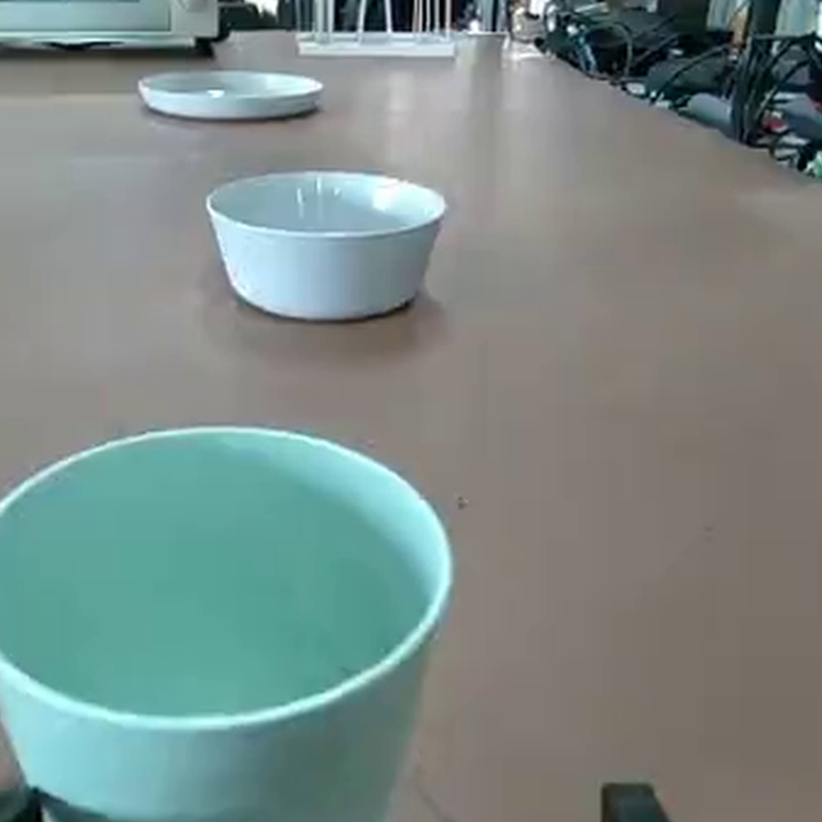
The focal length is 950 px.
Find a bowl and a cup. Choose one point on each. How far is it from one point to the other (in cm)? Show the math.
Bowl: pixel (323, 247), depth: about 42.3 cm
Cup: pixel (198, 608), depth: about 19.0 cm
Difference across the image: about 12.7 cm
Depth difference = 42.3 - 19.0 = 23.3 cm
Straight-line distance = sqrt(difference across the image^2 + depth difference^2) = sqrt(12.7^2 + 23.3^2) = 26.5 cm
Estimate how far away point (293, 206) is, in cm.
51.0
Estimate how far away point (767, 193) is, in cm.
70.4
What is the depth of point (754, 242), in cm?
59.6
